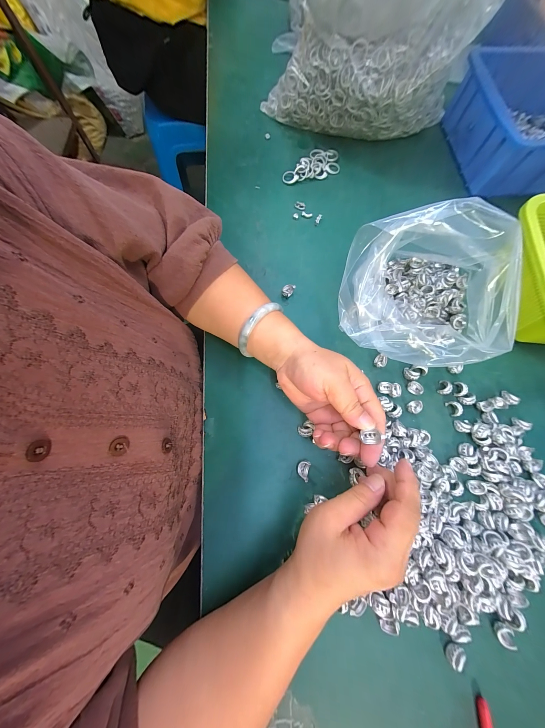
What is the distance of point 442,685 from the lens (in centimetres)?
21.5

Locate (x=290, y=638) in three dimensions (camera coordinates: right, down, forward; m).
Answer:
(0.012, 0.193, 0.165)

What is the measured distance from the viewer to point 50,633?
0.401 ft

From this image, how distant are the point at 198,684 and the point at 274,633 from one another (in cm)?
6.9

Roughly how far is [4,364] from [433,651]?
41.6cm

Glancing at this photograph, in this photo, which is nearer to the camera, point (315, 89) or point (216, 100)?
point (315, 89)

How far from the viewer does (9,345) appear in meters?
0.13

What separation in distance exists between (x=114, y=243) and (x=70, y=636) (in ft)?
0.82

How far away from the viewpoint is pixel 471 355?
21.8 centimetres

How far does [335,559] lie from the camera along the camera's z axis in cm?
16.1

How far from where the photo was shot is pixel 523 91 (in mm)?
400

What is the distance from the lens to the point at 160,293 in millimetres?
243

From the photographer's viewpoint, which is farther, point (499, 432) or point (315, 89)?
point (315, 89)

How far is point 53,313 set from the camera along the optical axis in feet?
0.48

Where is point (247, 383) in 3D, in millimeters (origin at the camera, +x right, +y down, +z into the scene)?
(-31, 24, 289)

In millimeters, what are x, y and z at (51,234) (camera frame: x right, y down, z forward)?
(-137, -80, 144)

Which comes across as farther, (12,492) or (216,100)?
(216,100)

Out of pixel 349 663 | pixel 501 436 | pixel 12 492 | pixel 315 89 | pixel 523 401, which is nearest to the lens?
pixel 12 492

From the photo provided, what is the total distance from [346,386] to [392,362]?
13.8 centimetres

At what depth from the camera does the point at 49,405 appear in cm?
14.3

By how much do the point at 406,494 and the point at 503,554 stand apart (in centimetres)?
17.1

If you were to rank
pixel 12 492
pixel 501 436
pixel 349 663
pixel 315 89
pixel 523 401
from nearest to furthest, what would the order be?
pixel 12 492 < pixel 349 663 < pixel 501 436 < pixel 523 401 < pixel 315 89

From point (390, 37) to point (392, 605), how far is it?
643mm
